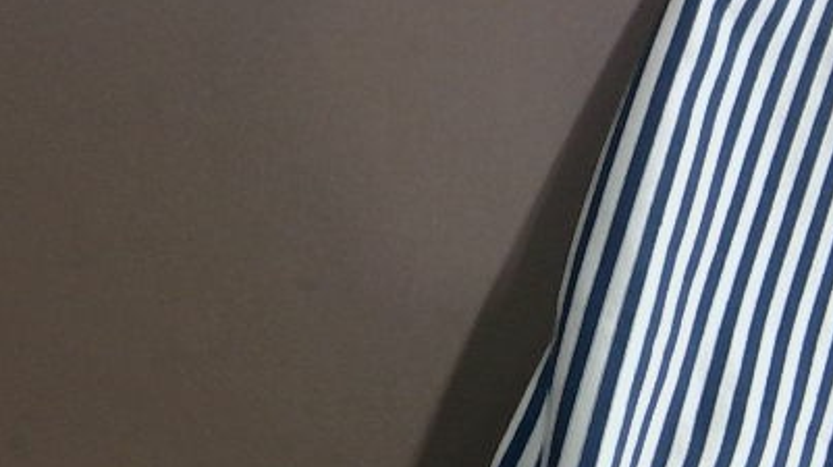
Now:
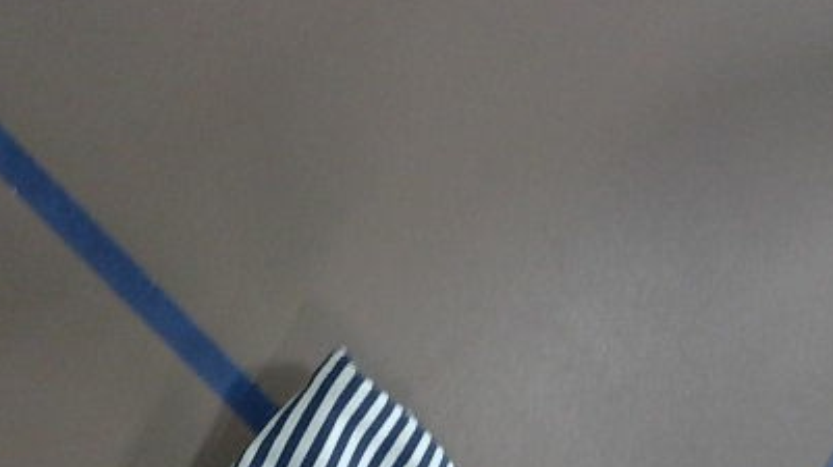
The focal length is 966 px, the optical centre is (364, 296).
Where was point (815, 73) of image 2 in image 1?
out of view
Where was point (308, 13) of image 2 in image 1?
out of view
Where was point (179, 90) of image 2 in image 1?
out of view
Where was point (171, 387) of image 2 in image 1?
out of view
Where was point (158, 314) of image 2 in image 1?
out of view
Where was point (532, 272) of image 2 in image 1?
out of view
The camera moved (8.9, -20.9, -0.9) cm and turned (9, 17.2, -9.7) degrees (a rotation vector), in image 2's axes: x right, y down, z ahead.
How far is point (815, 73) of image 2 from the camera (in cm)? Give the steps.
In image 1: out of view, so can't triangulate
Depth ≈ 38.2 cm
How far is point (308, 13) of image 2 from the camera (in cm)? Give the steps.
In image 1: out of view, so can't triangulate
Depth ≈ 30.4 cm
